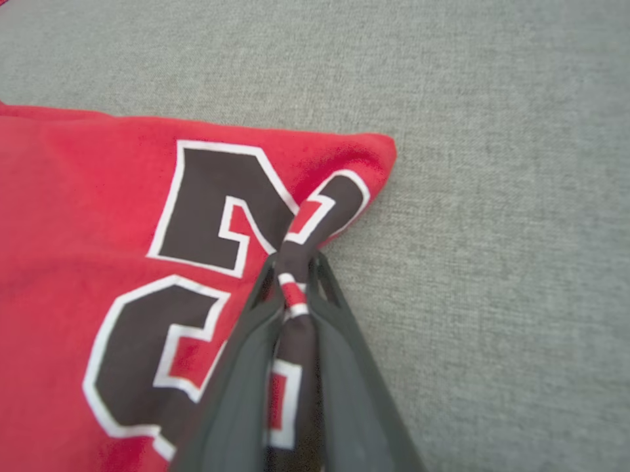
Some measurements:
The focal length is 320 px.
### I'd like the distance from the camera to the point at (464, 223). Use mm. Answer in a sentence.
The distance between the lens and the point at (464, 223) is 106 mm.

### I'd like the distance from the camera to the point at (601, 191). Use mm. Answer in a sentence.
The distance between the lens and the point at (601, 191) is 105 mm.

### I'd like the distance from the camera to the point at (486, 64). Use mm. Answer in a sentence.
The distance between the lens and the point at (486, 64) is 132 mm.

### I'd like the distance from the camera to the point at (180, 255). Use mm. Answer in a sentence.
The distance between the lens and the point at (180, 255) is 99 mm.

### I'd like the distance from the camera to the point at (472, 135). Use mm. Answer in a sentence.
The distance between the lens and the point at (472, 135) is 119 mm.

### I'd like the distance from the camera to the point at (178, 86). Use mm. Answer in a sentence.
The distance between the lens and the point at (178, 86) is 154 mm.

